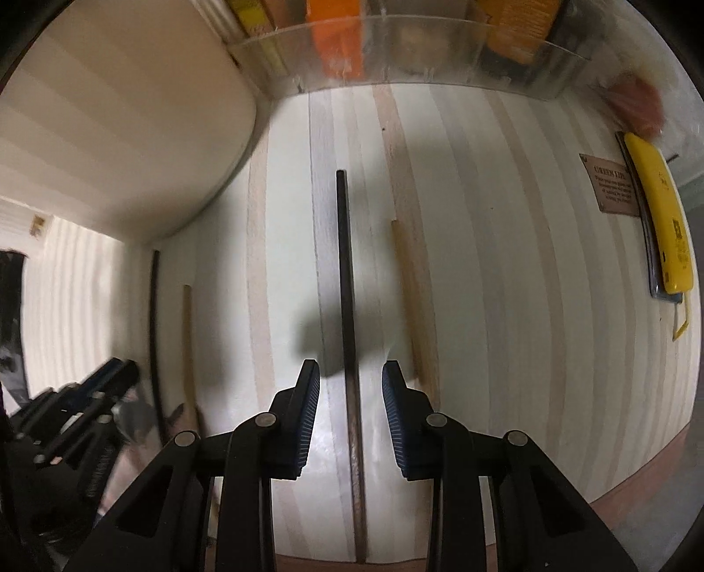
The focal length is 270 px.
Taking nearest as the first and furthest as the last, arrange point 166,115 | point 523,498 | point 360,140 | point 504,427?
point 523,498
point 166,115
point 504,427
point 360,140

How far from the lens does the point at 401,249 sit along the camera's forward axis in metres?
0.14

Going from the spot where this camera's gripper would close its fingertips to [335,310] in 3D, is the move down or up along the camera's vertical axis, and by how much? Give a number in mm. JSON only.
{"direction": "up", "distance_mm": 31}

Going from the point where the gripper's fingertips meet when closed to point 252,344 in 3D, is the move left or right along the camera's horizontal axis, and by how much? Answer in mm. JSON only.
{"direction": "left", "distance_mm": 55}

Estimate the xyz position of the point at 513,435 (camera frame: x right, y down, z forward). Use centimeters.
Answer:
(4.6, 3.9, 6.1)

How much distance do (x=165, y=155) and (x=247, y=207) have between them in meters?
0.06

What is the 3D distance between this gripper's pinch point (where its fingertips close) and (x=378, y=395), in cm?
1.7

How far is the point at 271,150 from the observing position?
0.15 m

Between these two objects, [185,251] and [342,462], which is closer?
[342,462]

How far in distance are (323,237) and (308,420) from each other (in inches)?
3.65

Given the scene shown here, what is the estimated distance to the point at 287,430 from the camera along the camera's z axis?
69mm

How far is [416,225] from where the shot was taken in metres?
0.14

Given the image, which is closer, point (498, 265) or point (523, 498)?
point (523, 498)

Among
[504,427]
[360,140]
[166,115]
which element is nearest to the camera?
[166,115]

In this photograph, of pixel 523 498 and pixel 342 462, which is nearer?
pixel 523 498

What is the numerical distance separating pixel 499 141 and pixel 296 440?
19.3 cm

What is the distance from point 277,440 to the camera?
0.213ft

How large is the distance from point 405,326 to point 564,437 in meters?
0.13

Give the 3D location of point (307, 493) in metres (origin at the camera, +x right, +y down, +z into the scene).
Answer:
(-0.026, 0.113, 0.127)

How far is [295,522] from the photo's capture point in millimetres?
125

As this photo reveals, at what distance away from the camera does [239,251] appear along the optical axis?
0.14 metres

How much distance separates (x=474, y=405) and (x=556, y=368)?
0.182 feet

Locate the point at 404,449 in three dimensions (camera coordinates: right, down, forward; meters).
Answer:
(0.014, 0.040, 0.064)

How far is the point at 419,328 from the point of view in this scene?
0.13 m

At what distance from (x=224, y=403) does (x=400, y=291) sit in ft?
0.39

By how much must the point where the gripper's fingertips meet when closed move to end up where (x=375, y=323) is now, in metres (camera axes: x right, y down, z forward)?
(0.010, -0.025, 0.004)

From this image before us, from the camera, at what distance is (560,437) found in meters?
0.11
